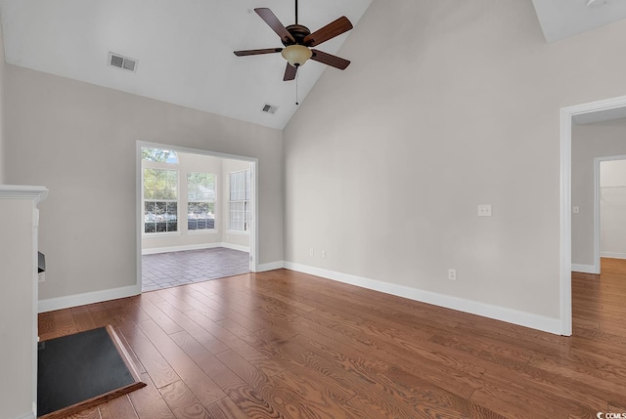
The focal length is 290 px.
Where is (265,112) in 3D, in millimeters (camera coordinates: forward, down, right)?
(5172, -1751, -858)

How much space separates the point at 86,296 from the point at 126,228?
3.11 feet

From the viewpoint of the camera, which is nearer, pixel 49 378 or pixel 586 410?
pixel 586 410

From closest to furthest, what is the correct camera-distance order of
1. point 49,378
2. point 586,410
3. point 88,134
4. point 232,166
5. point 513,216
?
point 586,410, point 49,378, point 513,216, point 88,134, point 232,166

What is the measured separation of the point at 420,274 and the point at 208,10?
4.18 metres

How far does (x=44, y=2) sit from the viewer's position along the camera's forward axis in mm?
2838

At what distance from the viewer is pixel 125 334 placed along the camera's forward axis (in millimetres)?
2764

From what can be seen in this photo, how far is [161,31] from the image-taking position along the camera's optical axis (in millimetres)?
3412

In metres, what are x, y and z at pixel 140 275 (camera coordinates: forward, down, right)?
(4.01, 0.93, -2.42)

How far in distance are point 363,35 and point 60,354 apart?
5.18 m

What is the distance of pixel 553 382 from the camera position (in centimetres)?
196

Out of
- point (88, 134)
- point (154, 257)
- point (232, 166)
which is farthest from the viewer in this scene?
point (232, 166)

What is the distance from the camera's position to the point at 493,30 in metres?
3.09

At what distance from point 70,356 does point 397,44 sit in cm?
495

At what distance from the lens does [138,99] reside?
3.96 m

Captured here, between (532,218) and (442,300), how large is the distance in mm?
1342

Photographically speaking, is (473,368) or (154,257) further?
(154,257)

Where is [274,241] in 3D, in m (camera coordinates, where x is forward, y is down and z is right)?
(5.62, 0.63, -0.76)

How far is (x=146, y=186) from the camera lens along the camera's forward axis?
768 centimetres

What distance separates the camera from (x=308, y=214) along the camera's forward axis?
522cm

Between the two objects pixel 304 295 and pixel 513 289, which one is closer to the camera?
pixel 513 289

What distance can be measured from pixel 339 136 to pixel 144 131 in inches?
113

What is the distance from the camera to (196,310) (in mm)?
3404
